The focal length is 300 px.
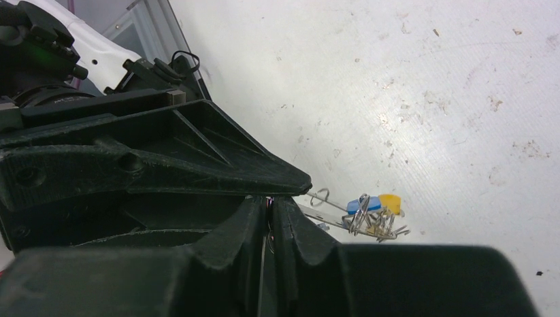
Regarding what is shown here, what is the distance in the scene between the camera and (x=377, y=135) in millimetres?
419

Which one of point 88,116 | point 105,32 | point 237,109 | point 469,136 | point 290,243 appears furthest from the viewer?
point 105,32

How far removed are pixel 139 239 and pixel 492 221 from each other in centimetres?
39.5

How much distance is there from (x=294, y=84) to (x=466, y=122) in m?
0.25

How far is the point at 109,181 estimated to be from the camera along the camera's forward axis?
0.12m

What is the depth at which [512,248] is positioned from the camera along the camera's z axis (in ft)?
1.15

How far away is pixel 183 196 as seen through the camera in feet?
0.52

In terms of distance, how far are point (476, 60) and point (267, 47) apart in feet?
1.00

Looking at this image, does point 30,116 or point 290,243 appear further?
point 30,116

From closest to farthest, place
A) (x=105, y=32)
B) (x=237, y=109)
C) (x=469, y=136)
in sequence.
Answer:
(x=469, y=136) < (x=237, y=109) < (x=105, y=32)

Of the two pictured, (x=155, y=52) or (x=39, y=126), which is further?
(x=155, y=52)

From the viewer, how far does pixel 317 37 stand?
470 mm

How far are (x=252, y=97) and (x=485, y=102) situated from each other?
333 mm

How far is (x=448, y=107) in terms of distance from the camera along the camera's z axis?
1.289 feet

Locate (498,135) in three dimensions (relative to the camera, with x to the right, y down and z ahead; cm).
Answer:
(27.2, -2.8, 36.9)

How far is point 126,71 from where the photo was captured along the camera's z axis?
15.32 inches

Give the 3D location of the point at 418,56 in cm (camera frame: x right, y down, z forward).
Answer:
(19.4, -14.2, 41.4)

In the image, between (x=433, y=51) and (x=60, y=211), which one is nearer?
(x=60, y=211)

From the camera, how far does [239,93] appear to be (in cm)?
50.6

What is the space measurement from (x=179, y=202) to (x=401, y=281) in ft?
0.46

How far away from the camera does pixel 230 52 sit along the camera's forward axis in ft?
1.72

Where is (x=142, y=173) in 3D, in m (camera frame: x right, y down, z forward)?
(-0.058, 0.006, 0.122)

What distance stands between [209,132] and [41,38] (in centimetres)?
14.4
